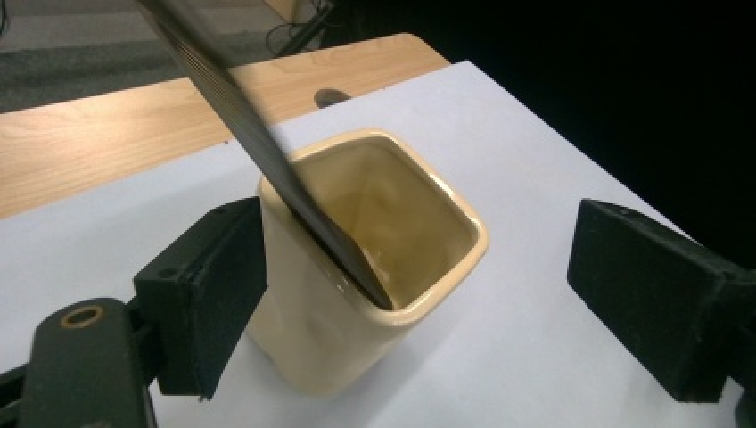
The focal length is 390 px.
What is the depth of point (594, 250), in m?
0.092
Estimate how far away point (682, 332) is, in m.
0.070
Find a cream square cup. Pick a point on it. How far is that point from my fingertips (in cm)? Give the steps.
Where the fingertips would meet: pixel (412, 221), depth ≈ 11.2 cm
Cream square cup: pixel (323, 334), depth ≈ 15.1 cm
Forward = object depth - fingertip depth = 15.1 - 11.2 = 3.9 cm
Right of the fingertips ≈ -3.1 cm
Down from the fingertips ≈ 4.5 cm
Distance = √(forward² + right² + down²) = √(3.9² + (-3.1)² + 4.5²) = 6.7 cm
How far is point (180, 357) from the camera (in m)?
0.068
